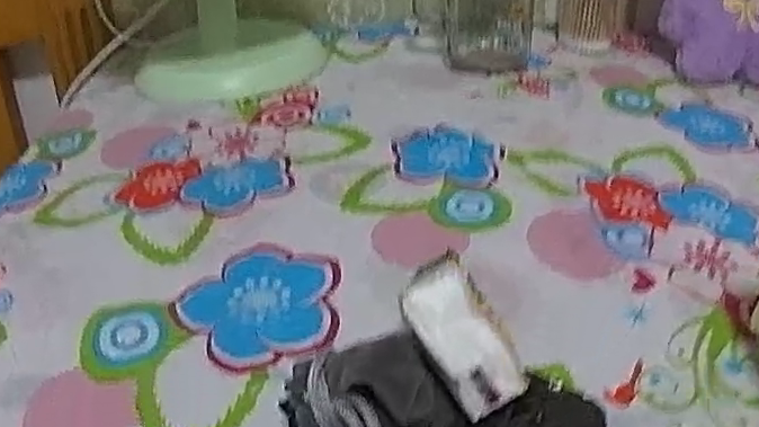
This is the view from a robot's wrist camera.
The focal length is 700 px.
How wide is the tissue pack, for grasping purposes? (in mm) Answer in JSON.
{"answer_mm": 26}
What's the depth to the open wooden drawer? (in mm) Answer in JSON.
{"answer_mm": null}
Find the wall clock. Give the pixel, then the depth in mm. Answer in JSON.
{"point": null, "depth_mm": null}
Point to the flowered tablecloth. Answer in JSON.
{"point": [212, 211]}
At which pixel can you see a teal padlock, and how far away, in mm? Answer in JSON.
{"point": null, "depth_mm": null}
